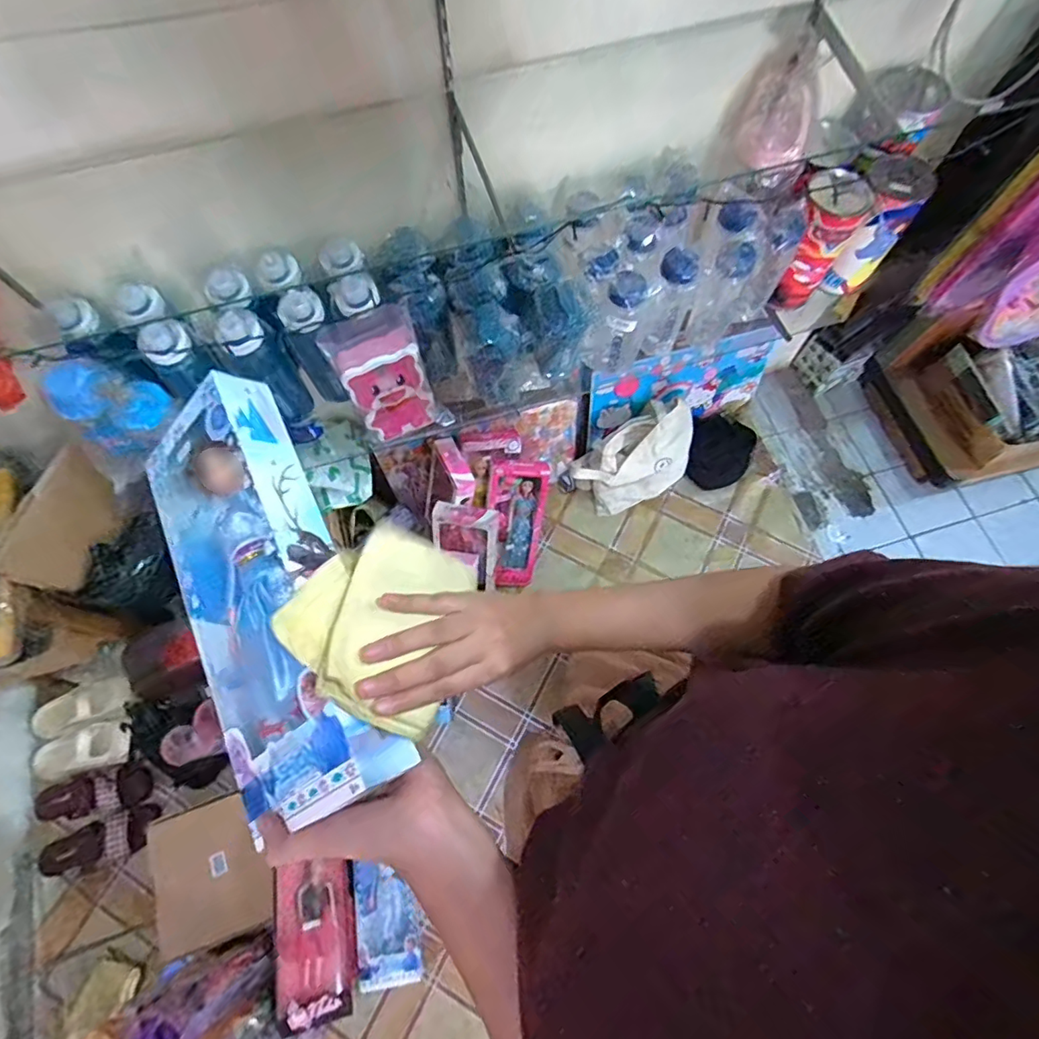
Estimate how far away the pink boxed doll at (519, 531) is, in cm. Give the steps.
Edges: (521, 460), (504, 589)
Actual size ≈ 32.1 cm
Size in the image = sqrt((521 - 504)^2 + (589 - 460)^2) = 130 px
Focal length ≈ 540 px
Distance from the camera = focal length * actual size / size in the image = 540 * 32.1 / 130 = 133.3 cm
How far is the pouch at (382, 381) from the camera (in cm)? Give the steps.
Edges: (359, 316), (408, 437)
Actual size ≈ 20.9 cm
Size in the image = sqrt((408 - 359)^2 + (437 - 316)^2) = 131 px
Distance from the camera = focal length * actual size / size in the image = 540 * 20.9 / 131 = 86.2 cm
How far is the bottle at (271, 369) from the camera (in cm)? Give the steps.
Edges: (221, 310), (306, 422)
Actual size ≈ 21.7 cm
Size in the image = sqrt((306 - 221)^2 + (422 - 310)^2) = 141 px
Distance from the camera = focal length * actual size / size in the image = 540 * 21.7 / 141 = 83.1 cm
